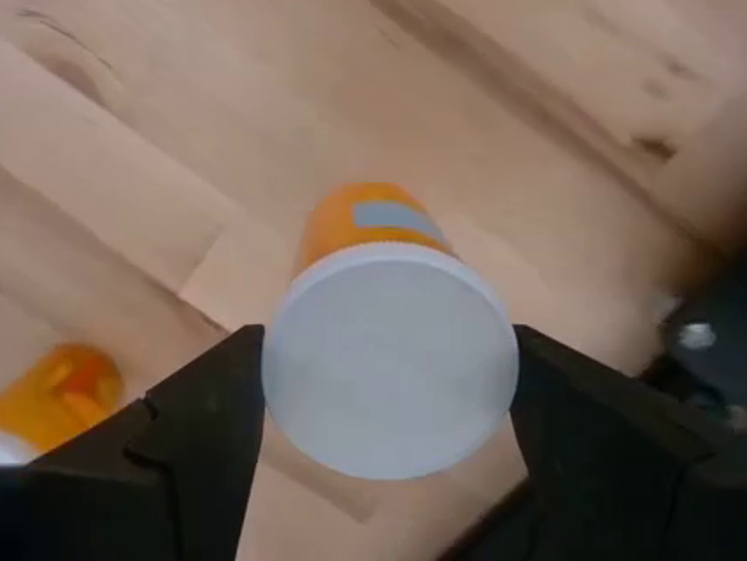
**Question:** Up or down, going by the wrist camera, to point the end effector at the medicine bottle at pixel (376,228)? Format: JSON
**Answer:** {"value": "up"}

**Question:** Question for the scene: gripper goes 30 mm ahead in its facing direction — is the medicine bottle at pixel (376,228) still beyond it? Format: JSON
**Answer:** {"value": false}

